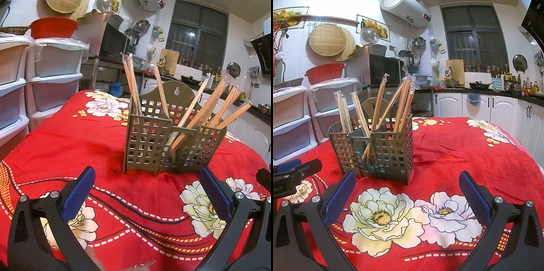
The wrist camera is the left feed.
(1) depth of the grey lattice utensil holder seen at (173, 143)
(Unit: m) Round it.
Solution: 0.21
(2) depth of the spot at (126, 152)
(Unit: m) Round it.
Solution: 0.21
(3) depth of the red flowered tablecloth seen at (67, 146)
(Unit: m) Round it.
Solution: 0.25
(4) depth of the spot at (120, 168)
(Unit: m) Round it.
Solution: 0.23
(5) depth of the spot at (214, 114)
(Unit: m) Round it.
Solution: 0.23
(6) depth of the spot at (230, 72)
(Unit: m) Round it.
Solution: 1.66
